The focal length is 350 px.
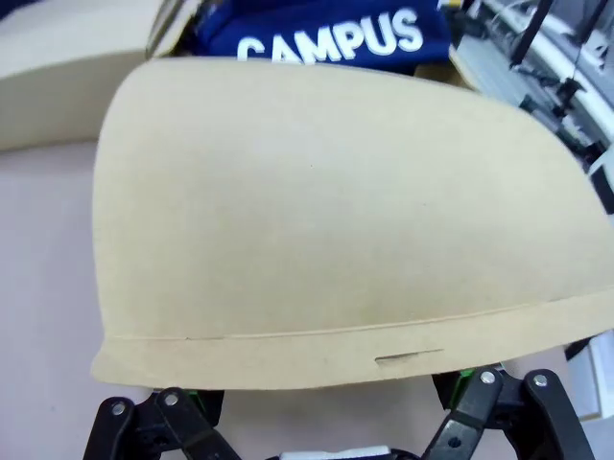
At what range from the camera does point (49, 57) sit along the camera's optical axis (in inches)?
7.07

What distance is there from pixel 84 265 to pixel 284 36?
0.698ft

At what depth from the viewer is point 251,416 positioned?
0.17 m

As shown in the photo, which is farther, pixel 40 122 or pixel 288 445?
pixel 40 122

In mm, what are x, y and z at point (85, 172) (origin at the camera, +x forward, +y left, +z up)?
(239, 179, 51)

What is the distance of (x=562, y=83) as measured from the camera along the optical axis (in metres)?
0.62

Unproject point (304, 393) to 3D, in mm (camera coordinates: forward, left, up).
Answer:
(187, 2, -91)

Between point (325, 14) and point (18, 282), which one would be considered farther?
point (325, 14)

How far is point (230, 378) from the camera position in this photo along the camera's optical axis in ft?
0.33

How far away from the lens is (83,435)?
15.0cm

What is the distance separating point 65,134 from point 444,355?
320 mm

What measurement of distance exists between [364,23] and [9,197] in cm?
32.3

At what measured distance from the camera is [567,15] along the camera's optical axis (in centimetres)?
97.0

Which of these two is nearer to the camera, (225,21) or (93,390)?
(93,390)

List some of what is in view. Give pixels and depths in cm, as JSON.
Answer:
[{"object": "pouch", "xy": [326, 34], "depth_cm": 22.6}]

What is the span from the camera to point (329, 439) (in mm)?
174

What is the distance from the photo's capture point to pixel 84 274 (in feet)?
0.66

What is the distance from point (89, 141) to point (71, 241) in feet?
0.32
